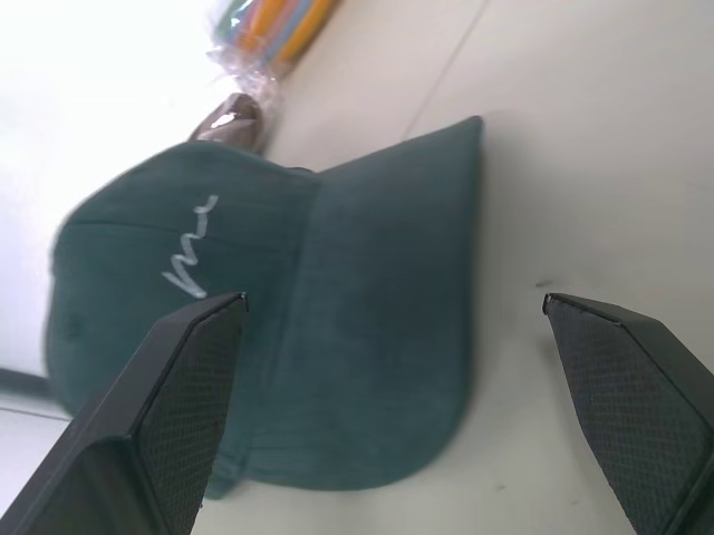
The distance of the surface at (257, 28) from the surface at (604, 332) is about 43 cm.
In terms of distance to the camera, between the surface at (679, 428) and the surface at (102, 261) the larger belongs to the surface at (102, 261).
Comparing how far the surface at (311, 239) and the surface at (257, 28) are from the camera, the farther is the surface at (257, 28).
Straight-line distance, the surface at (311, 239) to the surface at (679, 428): 14 cm.
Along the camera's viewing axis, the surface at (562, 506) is 9 cm out.
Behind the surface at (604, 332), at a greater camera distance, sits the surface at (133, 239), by 10 cm.
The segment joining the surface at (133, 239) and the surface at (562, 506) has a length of 17 cm.
